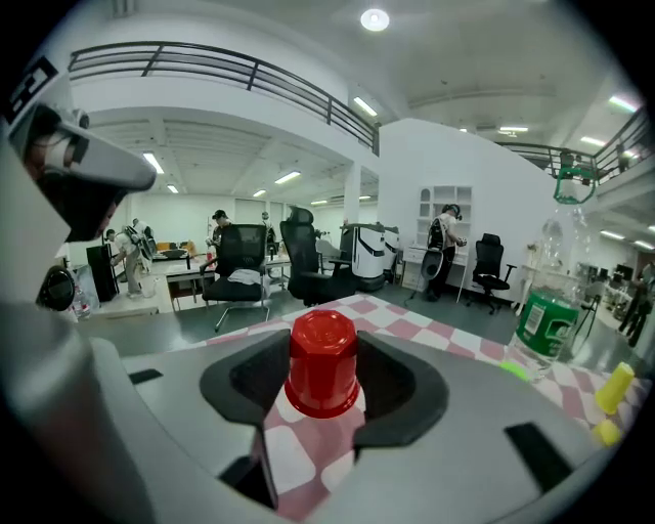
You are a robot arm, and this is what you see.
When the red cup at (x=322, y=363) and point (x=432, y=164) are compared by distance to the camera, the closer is the red cup at (x=322, y=363).
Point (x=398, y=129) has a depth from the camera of 2.72 metres.
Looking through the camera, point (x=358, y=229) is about 2.37 metres away.
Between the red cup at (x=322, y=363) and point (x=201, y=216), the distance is 7.04 metres.
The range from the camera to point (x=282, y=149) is 2.75 metres.
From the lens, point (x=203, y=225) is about 5.12 metres away.
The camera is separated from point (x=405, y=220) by 2.94 metres.
